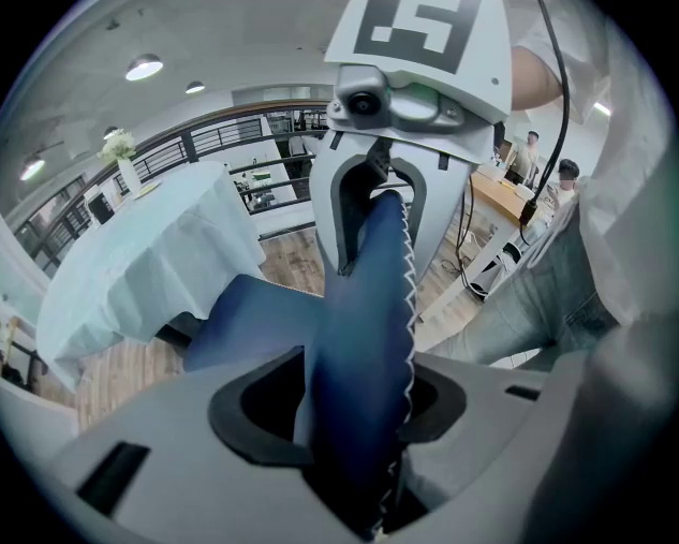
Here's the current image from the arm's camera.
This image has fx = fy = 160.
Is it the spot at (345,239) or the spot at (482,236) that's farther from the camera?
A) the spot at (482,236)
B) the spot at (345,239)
A
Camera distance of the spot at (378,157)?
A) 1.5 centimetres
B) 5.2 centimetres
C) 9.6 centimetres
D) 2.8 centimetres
C
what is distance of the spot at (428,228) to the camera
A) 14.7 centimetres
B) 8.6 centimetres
B
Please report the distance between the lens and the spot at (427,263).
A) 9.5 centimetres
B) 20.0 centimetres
A
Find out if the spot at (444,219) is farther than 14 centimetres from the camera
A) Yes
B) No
B
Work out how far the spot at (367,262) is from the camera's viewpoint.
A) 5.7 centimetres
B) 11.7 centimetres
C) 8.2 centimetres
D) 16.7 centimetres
B
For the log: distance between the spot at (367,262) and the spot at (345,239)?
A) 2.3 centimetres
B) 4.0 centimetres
A
